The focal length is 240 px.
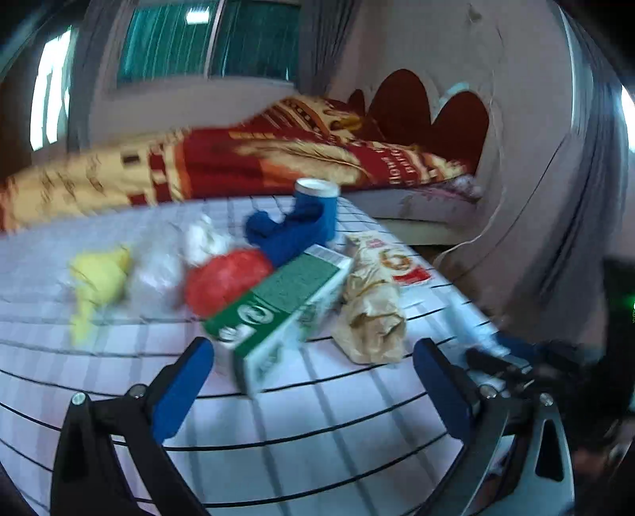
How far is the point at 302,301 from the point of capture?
0.160 metres

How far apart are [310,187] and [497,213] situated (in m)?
0.946

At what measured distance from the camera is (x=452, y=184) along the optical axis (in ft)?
2.409

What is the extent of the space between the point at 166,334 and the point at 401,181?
2.193 ft

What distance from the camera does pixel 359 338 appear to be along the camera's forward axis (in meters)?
0.186

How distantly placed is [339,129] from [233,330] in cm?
135.1

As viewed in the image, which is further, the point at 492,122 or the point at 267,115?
the point at 267,115

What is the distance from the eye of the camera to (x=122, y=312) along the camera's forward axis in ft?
0.611

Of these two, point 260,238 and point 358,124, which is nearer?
point 260,238

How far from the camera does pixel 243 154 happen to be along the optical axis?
48.3cm

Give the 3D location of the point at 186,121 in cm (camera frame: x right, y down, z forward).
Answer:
(-95.4, -114.6, 143.1)

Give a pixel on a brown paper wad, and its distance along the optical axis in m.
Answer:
(373, 314), 0.175 m

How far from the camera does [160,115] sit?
131.5 cm

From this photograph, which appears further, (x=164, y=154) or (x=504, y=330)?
(x=504, y=330)

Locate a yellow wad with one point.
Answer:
(99, 278)

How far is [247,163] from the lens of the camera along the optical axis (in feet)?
1.548

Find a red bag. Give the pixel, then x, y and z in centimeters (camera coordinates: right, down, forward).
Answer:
[226,278], at (-6.7, 0.6, 18.8)

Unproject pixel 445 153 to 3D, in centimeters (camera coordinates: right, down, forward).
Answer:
(63.5, -55.2, 92.2)

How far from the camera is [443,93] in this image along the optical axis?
83.8 centimetres

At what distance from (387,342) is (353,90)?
215.5 centimetres
